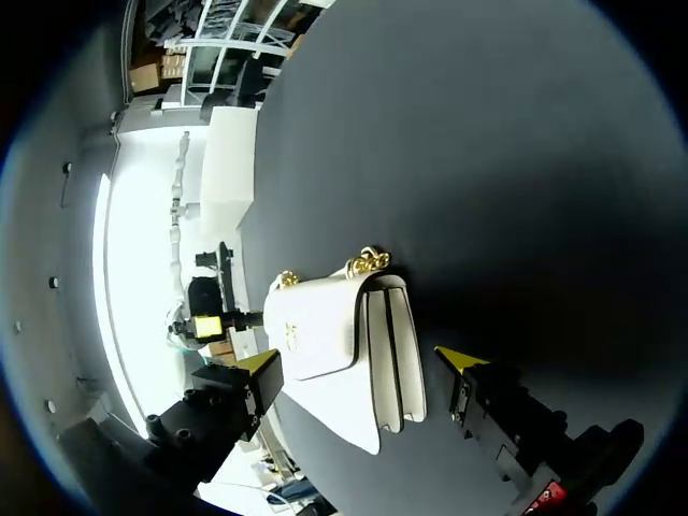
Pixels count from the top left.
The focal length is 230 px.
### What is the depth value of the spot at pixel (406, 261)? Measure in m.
about 0.163 m

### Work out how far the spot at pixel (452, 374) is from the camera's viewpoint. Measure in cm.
about 8.8 cm

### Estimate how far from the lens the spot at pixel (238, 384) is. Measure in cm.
about 6.4 cm

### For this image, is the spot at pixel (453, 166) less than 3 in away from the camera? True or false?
false

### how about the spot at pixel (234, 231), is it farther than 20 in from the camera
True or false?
true

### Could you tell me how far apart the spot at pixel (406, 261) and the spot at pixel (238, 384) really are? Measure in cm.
about 13.4 cm

